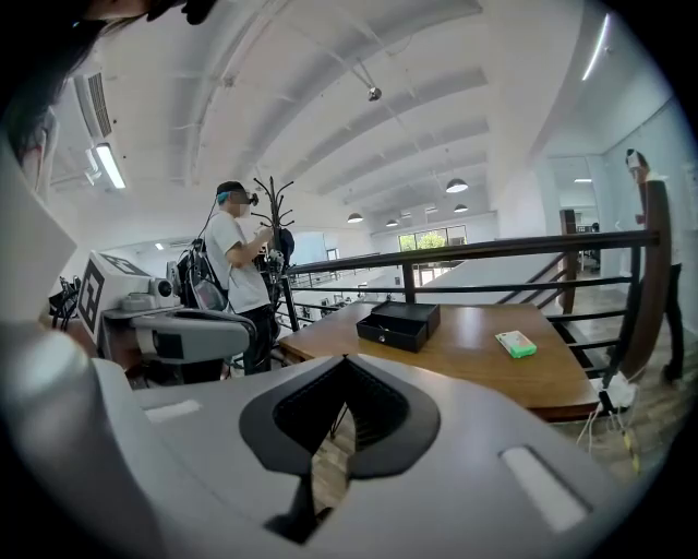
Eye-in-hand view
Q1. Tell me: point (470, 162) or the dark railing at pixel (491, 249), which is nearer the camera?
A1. The dark railing at pixel (491, 249).

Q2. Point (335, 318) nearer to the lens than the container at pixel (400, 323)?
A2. No.

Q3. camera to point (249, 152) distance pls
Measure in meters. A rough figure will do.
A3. About 2.71 meters.

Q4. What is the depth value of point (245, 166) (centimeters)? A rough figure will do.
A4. About 309 centimeters.

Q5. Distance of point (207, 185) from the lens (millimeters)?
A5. About 3064 millimeters.

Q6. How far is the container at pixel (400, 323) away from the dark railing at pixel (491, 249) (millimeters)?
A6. About 582 millimeters.

